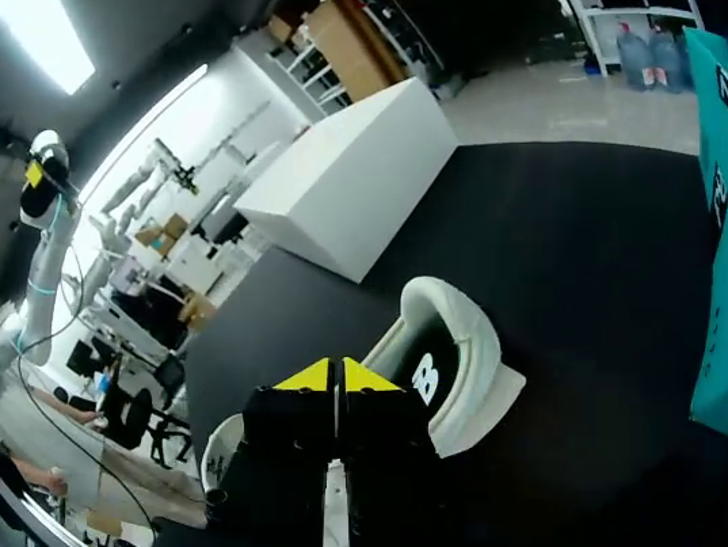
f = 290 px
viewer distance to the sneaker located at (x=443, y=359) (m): 0.176
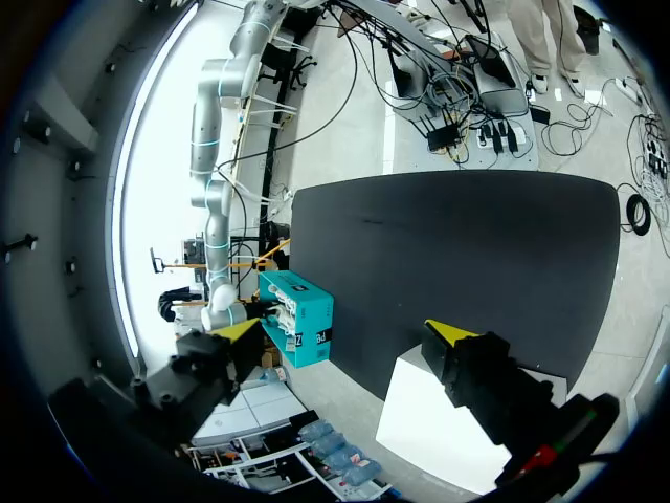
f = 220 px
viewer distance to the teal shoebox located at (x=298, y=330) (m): 0.717
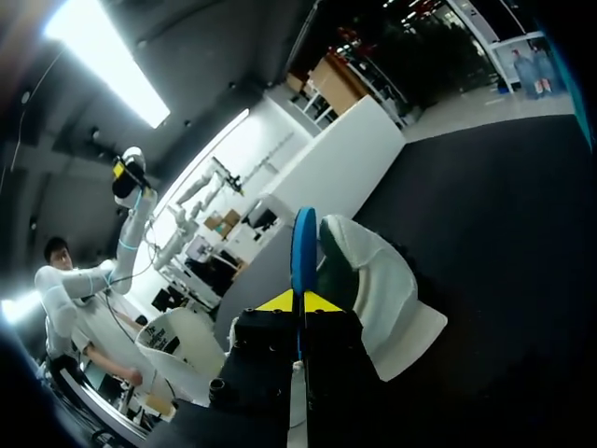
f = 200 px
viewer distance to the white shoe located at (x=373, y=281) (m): 0.103
